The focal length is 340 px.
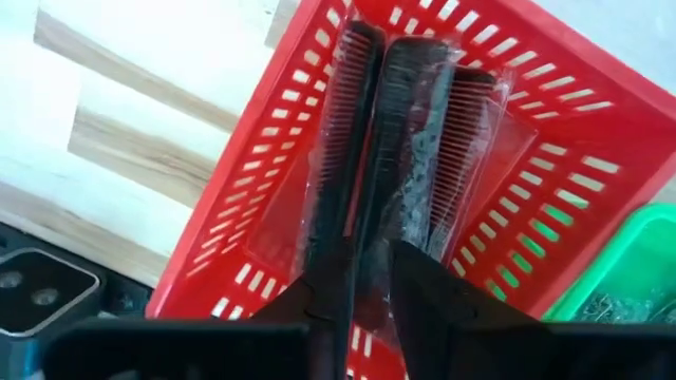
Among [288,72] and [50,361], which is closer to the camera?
[50,361]

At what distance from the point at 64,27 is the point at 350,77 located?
0.137m

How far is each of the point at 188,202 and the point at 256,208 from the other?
0.132ft

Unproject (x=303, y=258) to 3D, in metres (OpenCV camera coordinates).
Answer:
(-0.014, 0.026, 0.133)

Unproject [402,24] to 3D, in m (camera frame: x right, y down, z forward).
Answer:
(0.023, -0.061, 0.125)

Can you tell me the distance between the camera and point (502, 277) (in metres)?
0.129

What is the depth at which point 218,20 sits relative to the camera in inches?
5.85

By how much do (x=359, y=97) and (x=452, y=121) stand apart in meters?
0.035

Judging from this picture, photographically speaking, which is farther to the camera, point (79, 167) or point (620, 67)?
point (79, 167)

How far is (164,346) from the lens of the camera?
3.4 cm

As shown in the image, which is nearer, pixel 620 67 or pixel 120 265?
pixel 620 67

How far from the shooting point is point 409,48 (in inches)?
4.56

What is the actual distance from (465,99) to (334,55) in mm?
49

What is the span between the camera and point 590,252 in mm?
104

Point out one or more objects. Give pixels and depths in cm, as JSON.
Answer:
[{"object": "red tray", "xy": [243, 243], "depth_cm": 16.9}, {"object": "slim black comb", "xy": [357, 118], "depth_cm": 12.5}]

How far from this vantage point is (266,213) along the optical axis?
0.169m

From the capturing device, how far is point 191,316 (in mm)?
132

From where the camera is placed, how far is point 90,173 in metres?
0.173
